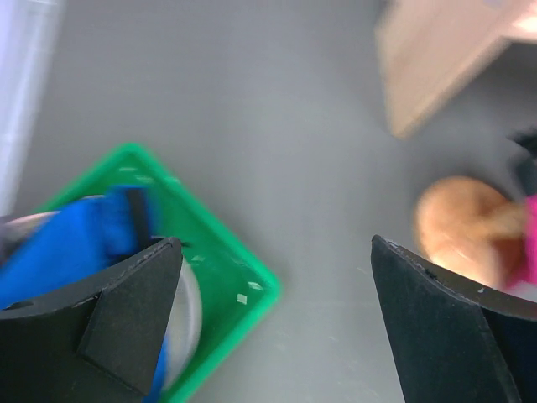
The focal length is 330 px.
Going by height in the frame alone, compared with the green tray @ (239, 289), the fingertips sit higher.
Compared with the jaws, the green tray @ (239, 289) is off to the left.
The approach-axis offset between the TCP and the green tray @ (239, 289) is 89 millimetres.
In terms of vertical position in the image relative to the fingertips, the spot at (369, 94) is further up.
